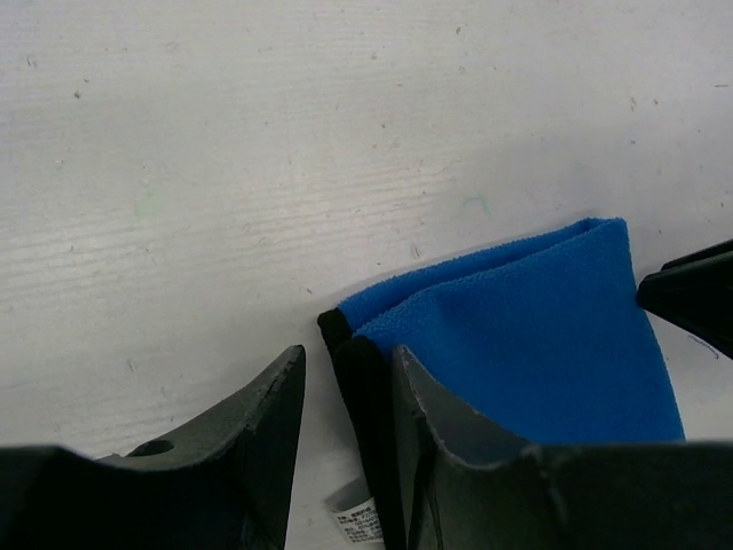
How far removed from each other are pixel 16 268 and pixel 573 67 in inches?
10.11

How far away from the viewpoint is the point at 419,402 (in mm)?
95

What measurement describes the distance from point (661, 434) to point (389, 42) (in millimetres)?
210

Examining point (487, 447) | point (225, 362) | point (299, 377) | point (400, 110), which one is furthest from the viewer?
point (400, 110)

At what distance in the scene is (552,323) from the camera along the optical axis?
0.180m

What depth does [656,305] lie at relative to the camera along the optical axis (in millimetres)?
184

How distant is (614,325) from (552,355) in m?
0.032

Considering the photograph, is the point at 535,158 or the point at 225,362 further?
the point at 535,158

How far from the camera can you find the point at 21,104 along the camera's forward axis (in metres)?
0.160

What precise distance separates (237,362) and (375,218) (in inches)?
3.23

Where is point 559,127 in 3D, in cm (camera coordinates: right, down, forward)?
(9.1, -7.4, 21.7)

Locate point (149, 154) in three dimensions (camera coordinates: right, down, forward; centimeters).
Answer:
(-8.6, -4.8, 17.0)

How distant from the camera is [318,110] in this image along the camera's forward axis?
18.8 centimetres

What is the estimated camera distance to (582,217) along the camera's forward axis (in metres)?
0.219

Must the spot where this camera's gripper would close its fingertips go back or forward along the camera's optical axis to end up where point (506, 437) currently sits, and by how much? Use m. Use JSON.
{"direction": "back", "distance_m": 0.072}

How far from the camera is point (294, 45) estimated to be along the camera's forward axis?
0.186 metres

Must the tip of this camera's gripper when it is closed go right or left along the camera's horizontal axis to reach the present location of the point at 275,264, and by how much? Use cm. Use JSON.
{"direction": "left", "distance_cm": 3.2}

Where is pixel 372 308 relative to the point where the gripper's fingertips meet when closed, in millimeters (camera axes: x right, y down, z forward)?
(8, -13, 29)

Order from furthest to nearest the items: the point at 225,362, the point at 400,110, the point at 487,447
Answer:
the point at 400,110
the point at 225,362
the point at 487,447

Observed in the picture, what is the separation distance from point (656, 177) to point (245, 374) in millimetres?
225

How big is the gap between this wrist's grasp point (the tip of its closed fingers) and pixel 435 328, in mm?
35

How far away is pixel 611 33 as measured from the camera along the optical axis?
0.226 metres

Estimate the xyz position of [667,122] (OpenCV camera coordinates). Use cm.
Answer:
(15.5, -8.3, 23.4)

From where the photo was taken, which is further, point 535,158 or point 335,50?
point 535,158

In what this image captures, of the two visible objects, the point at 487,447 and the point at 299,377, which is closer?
the point at 487,447

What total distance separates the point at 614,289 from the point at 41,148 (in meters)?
0.230

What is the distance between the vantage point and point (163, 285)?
0.560 feet
